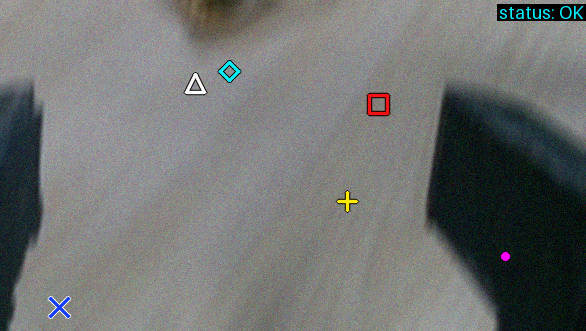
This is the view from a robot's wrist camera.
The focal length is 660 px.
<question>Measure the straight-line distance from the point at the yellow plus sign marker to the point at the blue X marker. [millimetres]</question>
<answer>approximately 89 millimeters</answer>
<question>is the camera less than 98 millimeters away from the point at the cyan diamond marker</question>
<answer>no</answer>
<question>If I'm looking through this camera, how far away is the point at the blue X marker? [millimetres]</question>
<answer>approximately 167 millimeters</answer>
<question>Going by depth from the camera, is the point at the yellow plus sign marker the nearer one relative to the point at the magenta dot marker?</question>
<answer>no</answer>
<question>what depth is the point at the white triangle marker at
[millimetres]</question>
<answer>approximately 220 millimeters</answer>
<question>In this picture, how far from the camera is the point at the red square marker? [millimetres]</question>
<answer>approximately 230 millimeters</answer>
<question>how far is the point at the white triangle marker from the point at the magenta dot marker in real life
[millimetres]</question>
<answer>approximately 145 millimeters</answer>
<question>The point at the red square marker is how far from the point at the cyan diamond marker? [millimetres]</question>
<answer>approximately 52 millimeters</answer>
